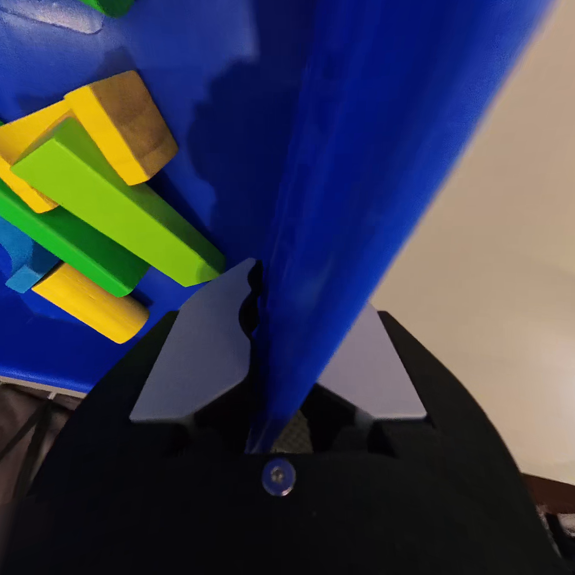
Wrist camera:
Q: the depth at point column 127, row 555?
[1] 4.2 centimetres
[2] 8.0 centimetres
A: 1
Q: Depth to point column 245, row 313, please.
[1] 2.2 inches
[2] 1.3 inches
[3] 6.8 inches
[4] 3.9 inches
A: 4
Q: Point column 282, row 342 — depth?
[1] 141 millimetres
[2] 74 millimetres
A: 2
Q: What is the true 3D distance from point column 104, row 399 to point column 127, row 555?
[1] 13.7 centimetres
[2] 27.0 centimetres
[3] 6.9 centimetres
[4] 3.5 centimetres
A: 4
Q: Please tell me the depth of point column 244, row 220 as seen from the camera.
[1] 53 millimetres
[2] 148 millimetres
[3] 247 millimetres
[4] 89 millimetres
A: 2
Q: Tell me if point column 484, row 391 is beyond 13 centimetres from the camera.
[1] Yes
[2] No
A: 1
